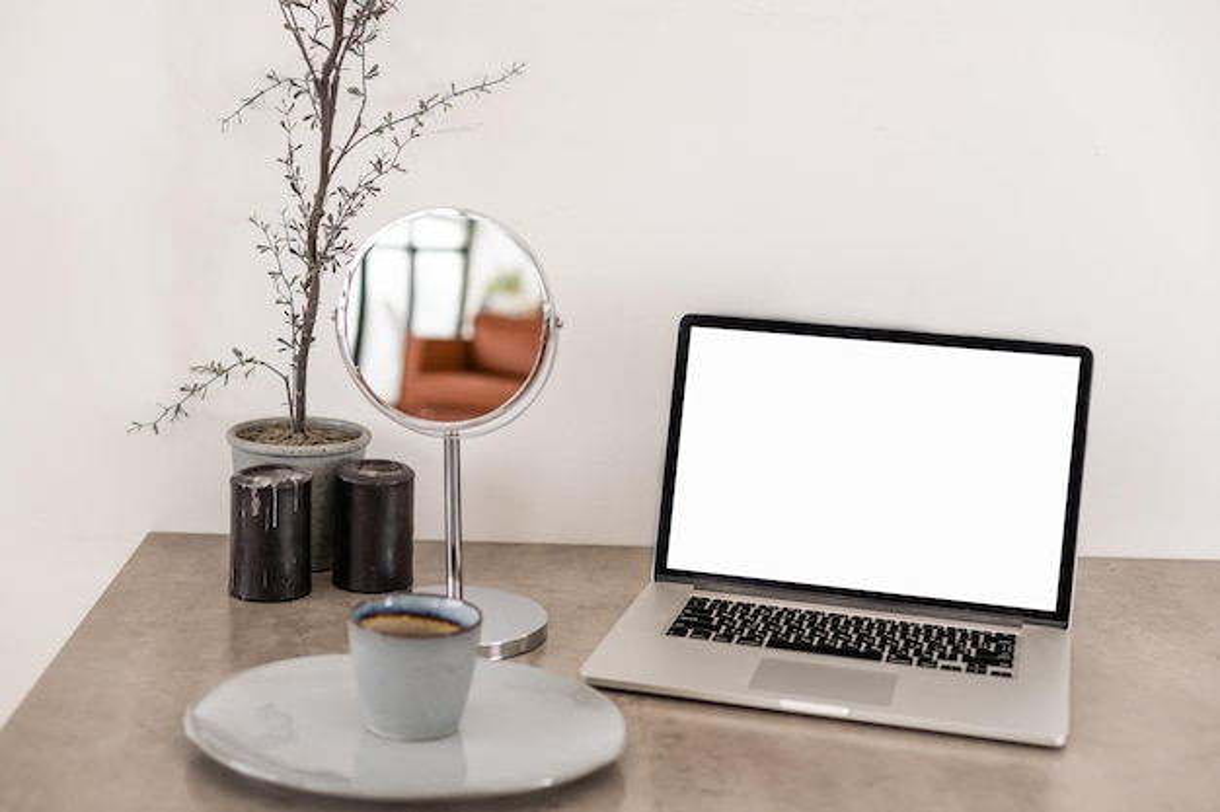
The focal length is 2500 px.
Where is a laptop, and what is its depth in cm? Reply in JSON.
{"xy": [866, 530], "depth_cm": 208.4}
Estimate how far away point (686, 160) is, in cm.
218.1
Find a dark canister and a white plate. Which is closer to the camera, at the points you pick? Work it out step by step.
Dark canister: pixel (269, 534), depth ≈ 203.1 cm
White plate: pixel (365, 764), depth ≈ 172.1 cm
Comparison: 172.1 < 203.1
Closer to the camera: white plate
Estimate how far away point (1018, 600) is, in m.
2.052
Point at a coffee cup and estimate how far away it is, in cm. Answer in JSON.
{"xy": [414, 663], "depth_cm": 173.8}
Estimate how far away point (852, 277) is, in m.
2.199
